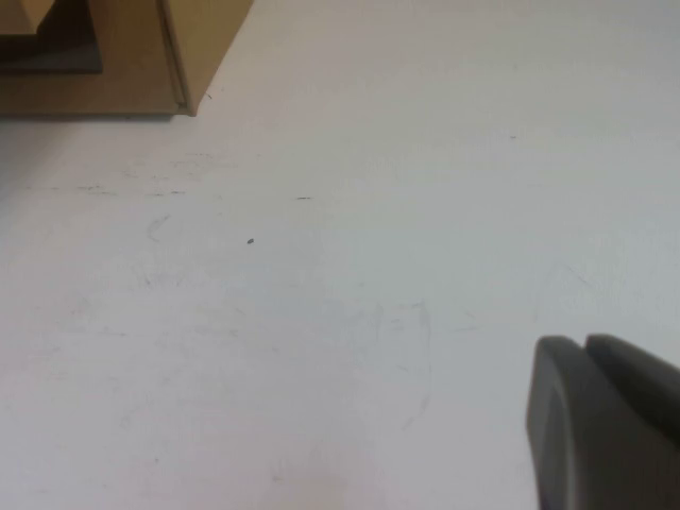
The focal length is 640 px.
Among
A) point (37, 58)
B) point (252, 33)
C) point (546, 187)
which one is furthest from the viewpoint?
point (252, 33)

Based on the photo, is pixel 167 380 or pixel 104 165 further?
pixel 104 165

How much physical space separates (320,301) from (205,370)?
0.218 ft

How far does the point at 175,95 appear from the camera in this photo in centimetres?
46.4

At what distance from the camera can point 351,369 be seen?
0.942 ft

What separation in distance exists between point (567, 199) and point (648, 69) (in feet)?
0.643

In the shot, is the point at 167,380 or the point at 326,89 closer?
the point at 167,380

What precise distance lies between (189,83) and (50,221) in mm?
149

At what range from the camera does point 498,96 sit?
1.554 feet

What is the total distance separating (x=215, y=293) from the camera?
0.329 metres

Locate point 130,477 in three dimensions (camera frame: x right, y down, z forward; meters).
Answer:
(-0.078, 0.082, 0.252)

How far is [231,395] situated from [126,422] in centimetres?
4.4

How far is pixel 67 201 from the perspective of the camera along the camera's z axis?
0.399m

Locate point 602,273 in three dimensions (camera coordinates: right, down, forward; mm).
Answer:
(137, 2, 326)

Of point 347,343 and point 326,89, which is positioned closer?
point 347,343

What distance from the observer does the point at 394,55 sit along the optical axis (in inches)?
21.12

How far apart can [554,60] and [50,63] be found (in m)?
0.381

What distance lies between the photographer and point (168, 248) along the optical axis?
35.9cm

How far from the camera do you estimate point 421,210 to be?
37.3 cm

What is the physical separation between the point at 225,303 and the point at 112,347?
0.057m

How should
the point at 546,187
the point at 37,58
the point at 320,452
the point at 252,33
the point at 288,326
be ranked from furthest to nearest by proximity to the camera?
the point at 252,33 > the point at 37,58 > the point at 546,187 > the point at 288,326 > the point at 320,452

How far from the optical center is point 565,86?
0.479 meters

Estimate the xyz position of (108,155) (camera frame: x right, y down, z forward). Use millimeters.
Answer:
(-150, -77, 438)
